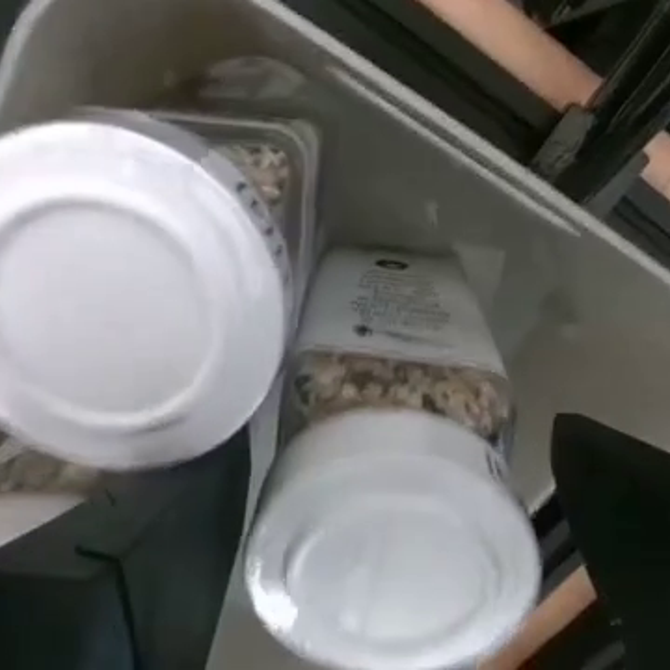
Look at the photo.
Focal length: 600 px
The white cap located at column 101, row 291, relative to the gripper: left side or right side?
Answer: left
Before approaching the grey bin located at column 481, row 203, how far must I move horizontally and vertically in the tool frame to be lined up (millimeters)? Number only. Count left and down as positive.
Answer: [-26, -32]
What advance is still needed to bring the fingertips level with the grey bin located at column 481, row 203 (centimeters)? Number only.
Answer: 7.1
